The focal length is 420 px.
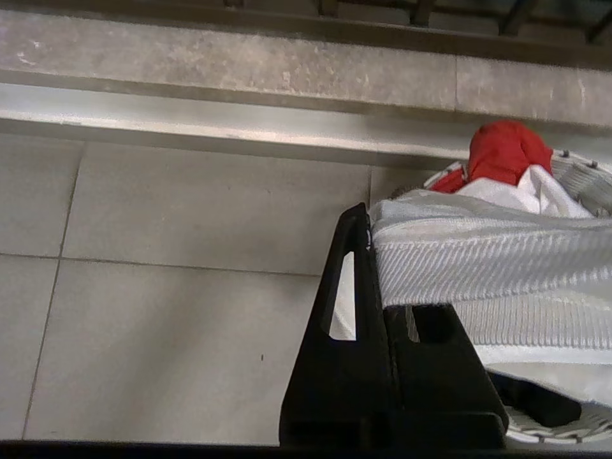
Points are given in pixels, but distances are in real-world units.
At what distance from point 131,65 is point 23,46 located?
0.497ft

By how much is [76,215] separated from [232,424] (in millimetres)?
495

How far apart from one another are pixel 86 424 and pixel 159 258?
0.308 meters

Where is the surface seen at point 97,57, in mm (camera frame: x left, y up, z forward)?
(301, 250, 626)

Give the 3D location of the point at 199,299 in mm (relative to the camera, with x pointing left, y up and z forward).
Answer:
(196, -130, 788)

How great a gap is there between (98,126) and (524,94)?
2.520 ft

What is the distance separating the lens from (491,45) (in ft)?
1.942

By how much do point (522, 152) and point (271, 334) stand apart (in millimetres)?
516

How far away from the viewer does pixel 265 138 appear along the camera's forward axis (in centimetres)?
82.1

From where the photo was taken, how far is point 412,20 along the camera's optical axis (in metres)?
0.579

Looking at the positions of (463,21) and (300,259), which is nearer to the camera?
(463,21)

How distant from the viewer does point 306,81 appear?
62.6 cm

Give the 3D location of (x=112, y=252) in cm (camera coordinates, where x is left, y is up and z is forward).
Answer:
(36.6, -4.4, 81.4)

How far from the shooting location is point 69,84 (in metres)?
0.636

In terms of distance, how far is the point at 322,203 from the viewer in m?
0.833

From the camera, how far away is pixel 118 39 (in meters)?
0.629

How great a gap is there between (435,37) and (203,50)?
342 millimetres

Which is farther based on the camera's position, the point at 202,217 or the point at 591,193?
the point at 202,217

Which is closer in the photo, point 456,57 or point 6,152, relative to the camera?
point 456,57

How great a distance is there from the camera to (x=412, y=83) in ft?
2.046

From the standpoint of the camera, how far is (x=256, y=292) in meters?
0.789
